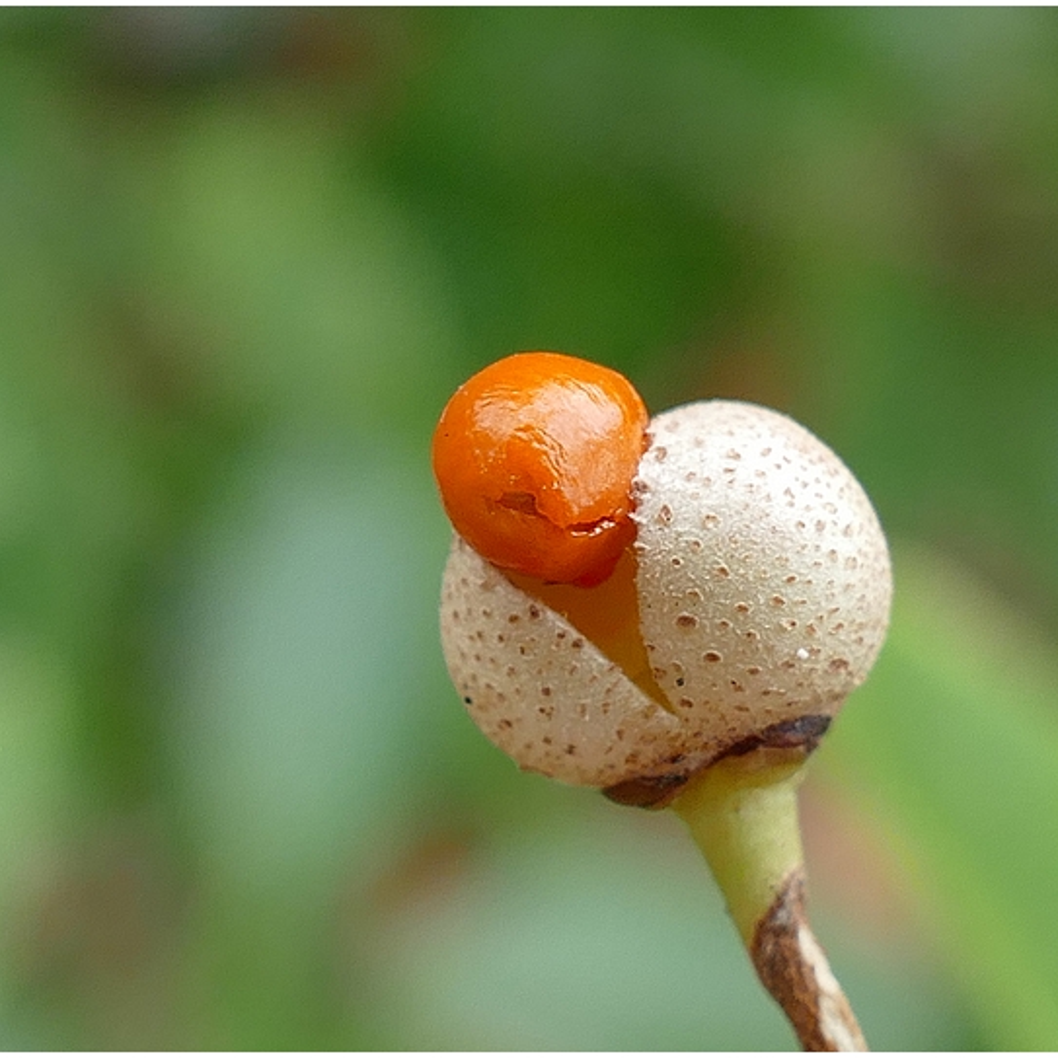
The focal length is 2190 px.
Question: Need the cream-colored seed pod near (x=702, y=608)'s length. In mm, please. Format: JSON
Answer: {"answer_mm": 11}

Question: What's the 3D distance the green stem near (x=745, y=831) to the cream-colored seed pod near (x=702, y=608) in mm? Format: JSON
Answer: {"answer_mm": 6}

Question: Report the depth value at the green stem near (x=745, y=831). In mm, please. Format: JSON
Answer: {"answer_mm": 53}

